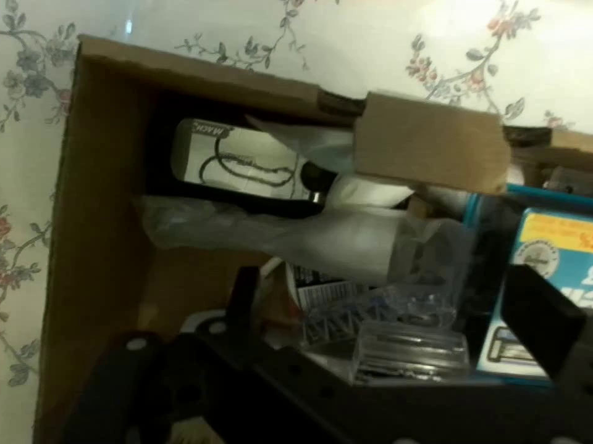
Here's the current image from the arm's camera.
- viewer distance to the surface at (x=543, y=137) (centimetres): 17
- distance the surface at (x=77, y=98) to the surface at (x=317, y=380) (centimetres): 15
- the surface at (x=13, y=131) rearward offset from the surface at (x=365, y=270) (centimetres): 6
- depth gap the surface at (x=77, y=98) vs the surface at (x=317, y=380) (centimetres): 9
- farther target (the surface at (x=517, y=352), the surface at (x=232, y=190)): surface at (x=232, y=190)
- dist the surface at (x=365, y=270) to the surface at (x=232, y=190) (centimetres): 9
- line length the surface at (x=13, y=131) to the surface at (x=543, y=137) (centimetres): 28
